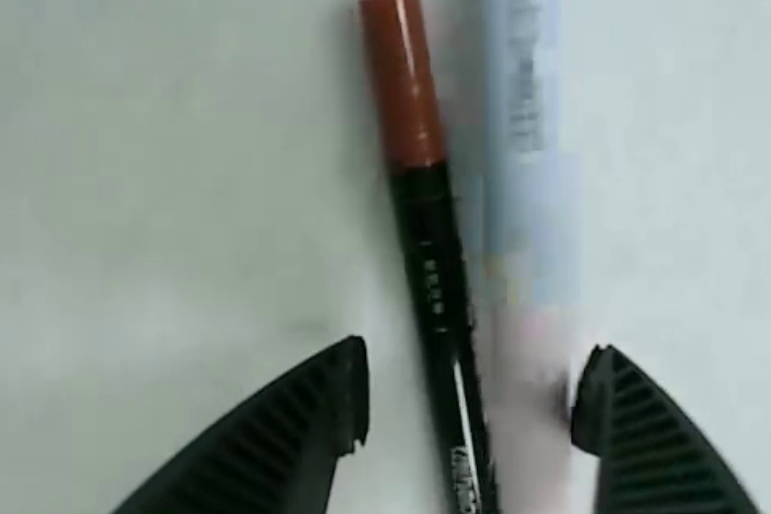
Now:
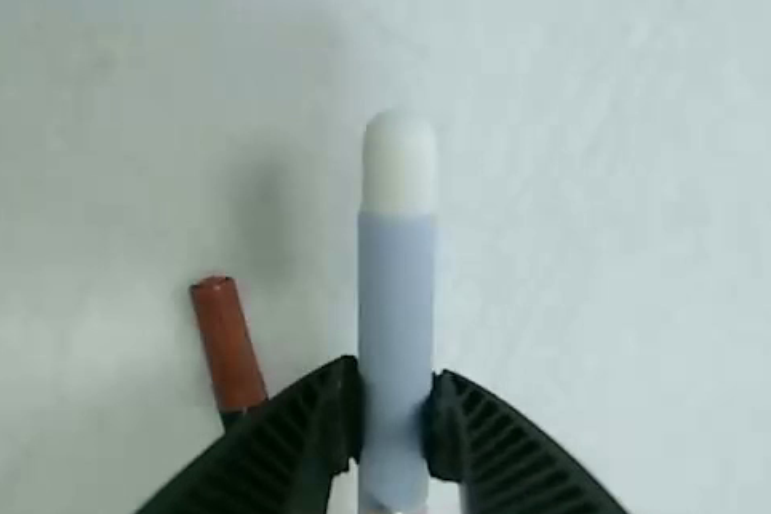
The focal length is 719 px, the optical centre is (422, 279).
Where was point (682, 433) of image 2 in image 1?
out of view
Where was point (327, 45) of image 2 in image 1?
out of view
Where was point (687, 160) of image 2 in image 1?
out of view
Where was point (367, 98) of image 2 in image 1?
out of view
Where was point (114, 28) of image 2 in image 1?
out of view
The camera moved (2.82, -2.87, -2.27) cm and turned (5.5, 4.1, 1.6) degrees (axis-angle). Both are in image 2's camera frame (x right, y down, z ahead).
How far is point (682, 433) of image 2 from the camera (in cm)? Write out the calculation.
Same point in image 1: out of view, so can't triangulate
Depth ≈ 17.8 cm
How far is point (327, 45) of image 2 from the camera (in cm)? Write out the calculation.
Same point in image 1: out of view, so can't triangulate
Depth ≈ 14.7 cm
